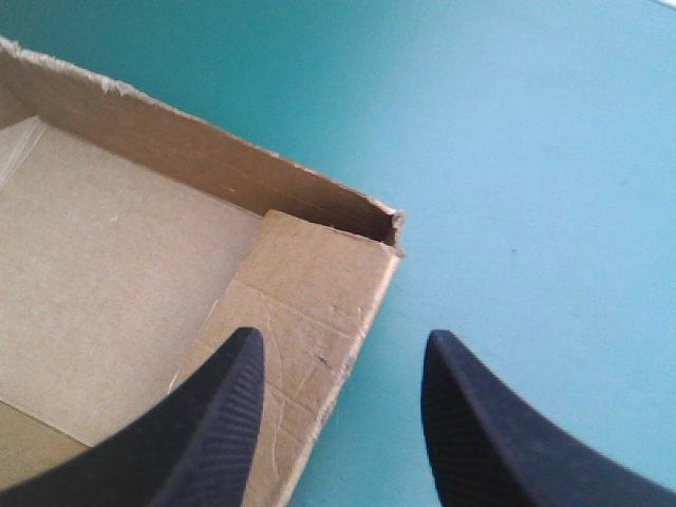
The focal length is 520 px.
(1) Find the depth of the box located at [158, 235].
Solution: 33.5 cm.
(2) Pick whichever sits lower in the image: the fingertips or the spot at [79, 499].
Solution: The spot at [79, 499].
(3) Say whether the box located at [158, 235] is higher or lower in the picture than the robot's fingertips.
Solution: Higher.
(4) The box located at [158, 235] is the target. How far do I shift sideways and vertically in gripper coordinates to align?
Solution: Left by 11.6 cm, down by 4.9 cm.
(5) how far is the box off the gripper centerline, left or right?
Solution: Left by 11.6 cm.
